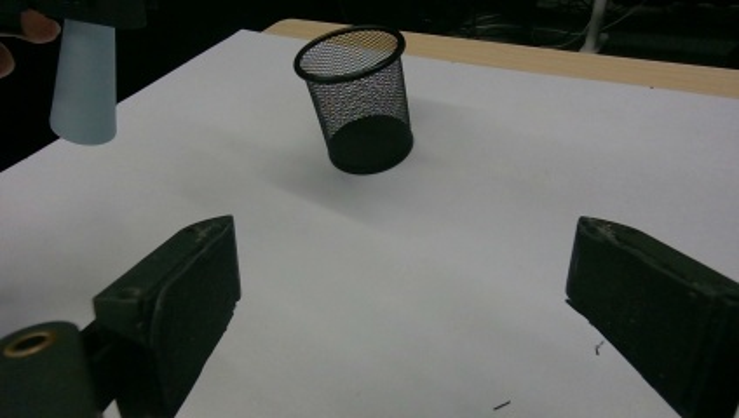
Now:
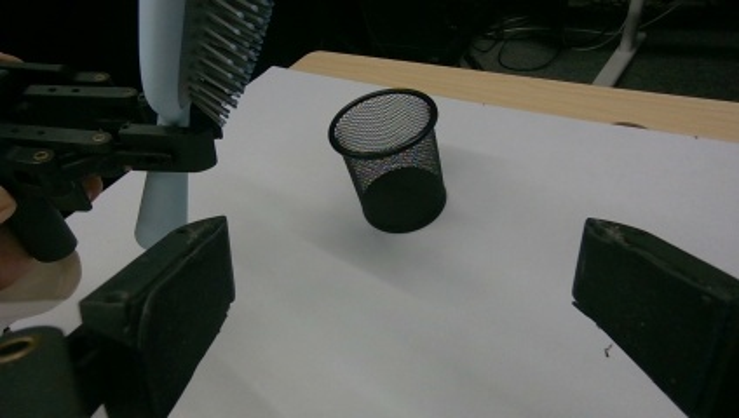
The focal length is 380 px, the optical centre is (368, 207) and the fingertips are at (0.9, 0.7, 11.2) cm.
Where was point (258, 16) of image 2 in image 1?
out of view
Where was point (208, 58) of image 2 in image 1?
out of view
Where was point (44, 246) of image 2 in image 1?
out of view
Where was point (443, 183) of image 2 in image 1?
[411, 127]
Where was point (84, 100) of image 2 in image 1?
out of view
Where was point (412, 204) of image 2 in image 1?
[378, 147]
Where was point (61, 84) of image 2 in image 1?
out of view
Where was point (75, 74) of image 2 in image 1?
out of view
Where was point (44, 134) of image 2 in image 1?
out of view
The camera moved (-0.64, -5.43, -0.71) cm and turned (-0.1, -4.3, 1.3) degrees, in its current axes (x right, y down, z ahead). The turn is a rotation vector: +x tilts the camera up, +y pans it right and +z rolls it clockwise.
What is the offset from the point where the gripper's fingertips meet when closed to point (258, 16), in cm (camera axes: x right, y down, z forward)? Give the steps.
Match in image 1: out of view, so can't triangulate
Depth ~ 15.1 cm
Right of the camera = (x - centre x) * depth / focal length = (258 - 368) * 15.1 / 380 = -4.4 cm
Down from the camera = (y - centre y) * depth / focal length = (16 - 207) * 15.1 / 380 = -7.6 cm
Offset = (right, down, depth) - fingertips = (-4.4, -7.6, 15.1) - (0.9, 0.7, 11.2) = (-5.3, -8.3, 3.9) cm
Between the fingers? no
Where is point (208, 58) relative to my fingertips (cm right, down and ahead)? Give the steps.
Match in image 1: out of view, so can't triangulate
Depth ~ 15.0 cm
Right of the camera = (x - centre x) * depth / focal length = (208 - 368) * 15.0 / 380 = -6.3 cm
Down from the camera = (y - centre y) * depth / focal length = (58 - 207) * 15.0 / 380 = -5.9 cm
Offset = (right, down, depth) - fingertips = (-6.3, -5.9, 15.0) - (0.9, 0.7, 11.2) = (-7.2, -6.6, 3.8) cm
Between the fingers? no
